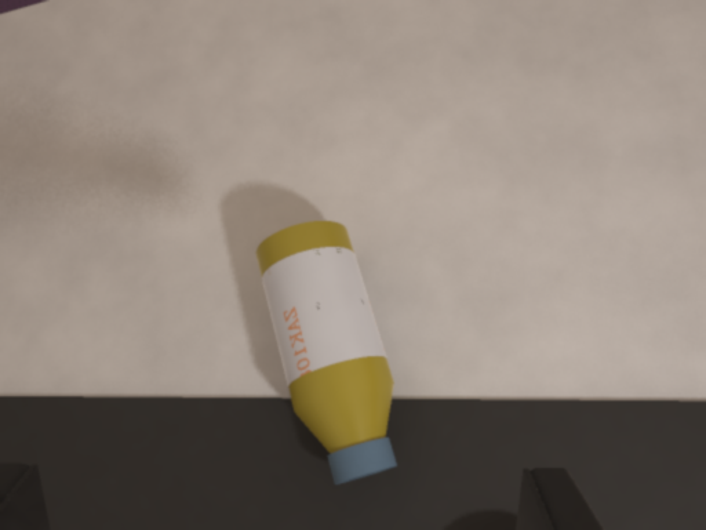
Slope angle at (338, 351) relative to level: 12 deg
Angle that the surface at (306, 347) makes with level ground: 20 deg
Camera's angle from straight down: 20 deg
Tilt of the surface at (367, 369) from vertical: 51 deg
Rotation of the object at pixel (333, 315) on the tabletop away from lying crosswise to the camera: 74 deg
